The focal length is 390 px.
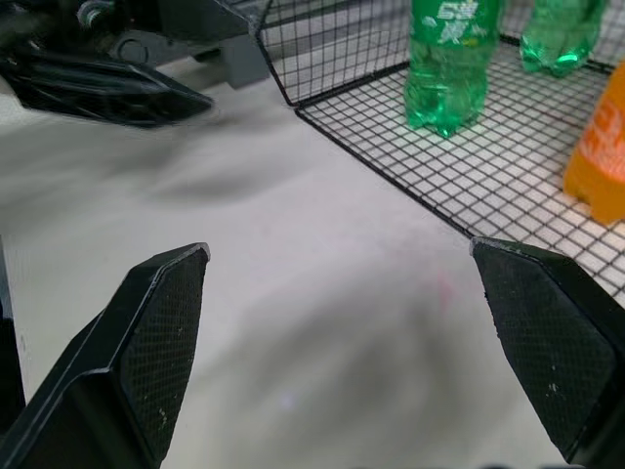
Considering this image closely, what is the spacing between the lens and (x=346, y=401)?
162 mm

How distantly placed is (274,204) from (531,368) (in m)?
0.20

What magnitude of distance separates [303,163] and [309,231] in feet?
0.23

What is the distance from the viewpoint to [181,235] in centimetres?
23.9

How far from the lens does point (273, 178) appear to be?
277mm

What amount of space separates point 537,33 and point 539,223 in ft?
0.70

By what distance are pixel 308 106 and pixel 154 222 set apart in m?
0.18

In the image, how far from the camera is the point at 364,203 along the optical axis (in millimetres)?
253

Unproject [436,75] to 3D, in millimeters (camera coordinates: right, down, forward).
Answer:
(90, -111, 269)

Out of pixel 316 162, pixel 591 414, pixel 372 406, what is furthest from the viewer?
pixel 316 162

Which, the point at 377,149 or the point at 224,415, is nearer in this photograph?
the point at 224,415

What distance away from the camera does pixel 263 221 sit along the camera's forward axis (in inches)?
9.68

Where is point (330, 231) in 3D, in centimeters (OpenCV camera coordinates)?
(1.4, -0.2, 23.7)

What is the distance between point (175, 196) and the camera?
0.875 ft

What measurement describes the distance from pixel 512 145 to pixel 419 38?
0.10 meters

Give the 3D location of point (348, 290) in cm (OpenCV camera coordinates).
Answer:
(2.1, 3.0, 20.4)

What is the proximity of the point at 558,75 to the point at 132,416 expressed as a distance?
0.42 m

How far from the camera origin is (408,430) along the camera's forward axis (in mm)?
153

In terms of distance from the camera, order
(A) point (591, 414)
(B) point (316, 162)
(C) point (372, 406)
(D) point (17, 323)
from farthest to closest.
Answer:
(B) point (316, 162)
(D) point (17, 323)
(C) point (372, 406)
(A) point (591, 414)

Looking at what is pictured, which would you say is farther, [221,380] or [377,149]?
[377,149]

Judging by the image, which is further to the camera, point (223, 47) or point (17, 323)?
point (223, 47)

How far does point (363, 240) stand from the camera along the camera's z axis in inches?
9.01

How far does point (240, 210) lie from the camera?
0.835 feet
